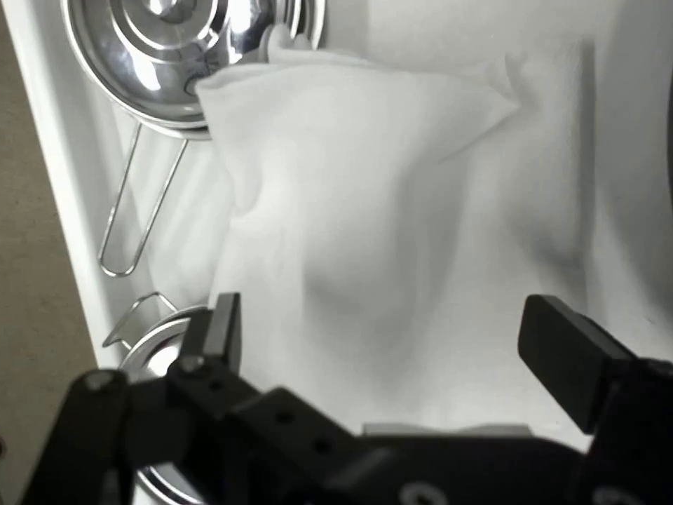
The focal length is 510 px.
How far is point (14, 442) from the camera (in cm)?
132.1
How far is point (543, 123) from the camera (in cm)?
18.3
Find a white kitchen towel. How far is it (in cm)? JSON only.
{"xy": [407, 170], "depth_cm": 17.0}
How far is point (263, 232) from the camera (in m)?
0.184
